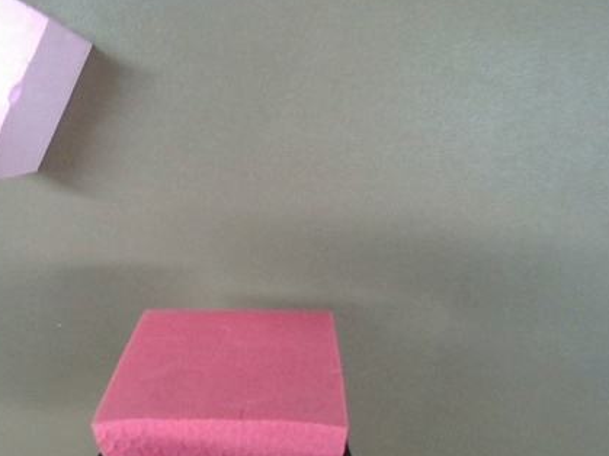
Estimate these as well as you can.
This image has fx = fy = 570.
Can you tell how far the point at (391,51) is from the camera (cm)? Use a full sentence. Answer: The distance from the camera to the point at (391,51) is 26.3 centimetres.
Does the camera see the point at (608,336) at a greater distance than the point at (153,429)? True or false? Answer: True.
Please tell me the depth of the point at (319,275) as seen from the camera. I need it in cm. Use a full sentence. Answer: The camera sees the point at (319,275) at a depth of 27.6 centimetres.
